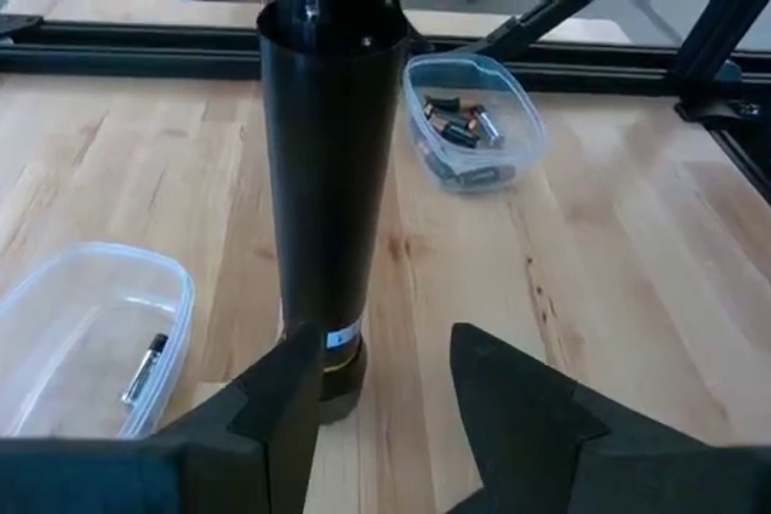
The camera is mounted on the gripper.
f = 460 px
Measured in the wrist cam image, the tall black hollow tube's vertical distance from the end effector's aim line is 6 cm up.
Compared with the jaws, the tall black hollow tube is off to the left.
